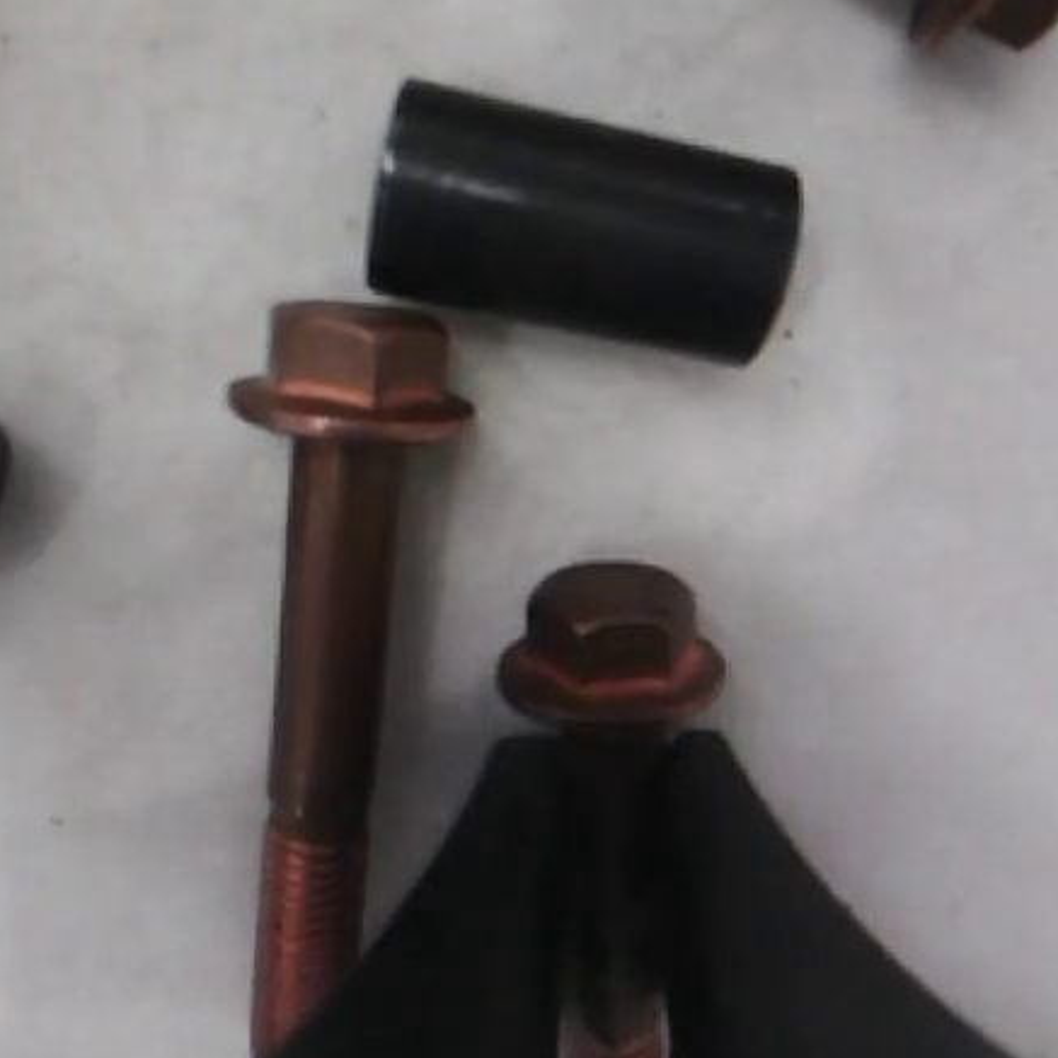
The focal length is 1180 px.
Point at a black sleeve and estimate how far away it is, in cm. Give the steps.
Position in the image: (584, 216)
Edge pixels: (377, 182), (790, 274)
Apparent span = sqrt((790 - 377)^2 + (274 - 182)^2) = 423 px
Real span ≈ 3.3 cm
Depth = focal length * real span / apparent span = 1180 * 3.3 / 423 = 9.2 cm
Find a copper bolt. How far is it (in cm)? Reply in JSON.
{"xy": [611, 645], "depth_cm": 9.8}
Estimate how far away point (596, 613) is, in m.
0.098
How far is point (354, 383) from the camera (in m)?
0.091
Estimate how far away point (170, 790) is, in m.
0.109
